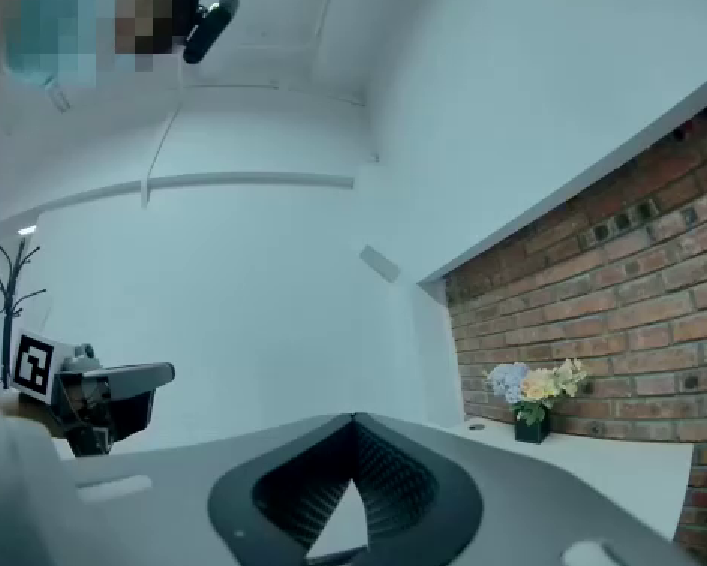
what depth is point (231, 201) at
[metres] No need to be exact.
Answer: 1.13 m
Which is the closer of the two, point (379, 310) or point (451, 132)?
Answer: Point (451, 132)
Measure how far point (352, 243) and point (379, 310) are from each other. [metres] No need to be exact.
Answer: 0.40 m
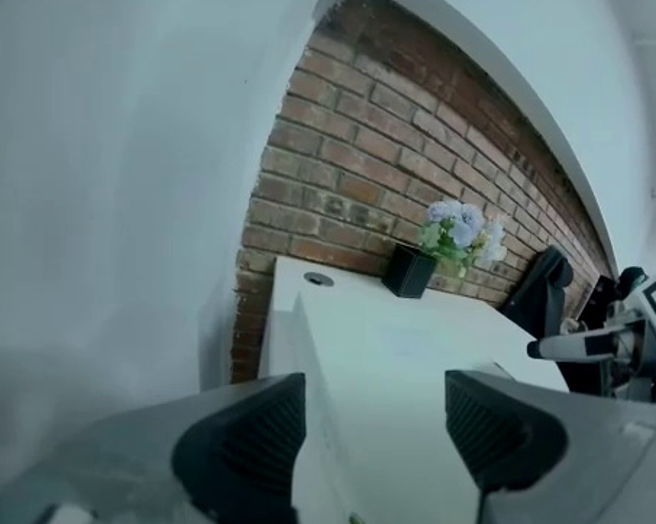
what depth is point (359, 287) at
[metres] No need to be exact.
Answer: 0.50 m
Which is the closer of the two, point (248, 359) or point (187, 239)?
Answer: Point (187, 239)
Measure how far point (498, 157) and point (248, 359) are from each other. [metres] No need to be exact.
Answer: 1.00 m
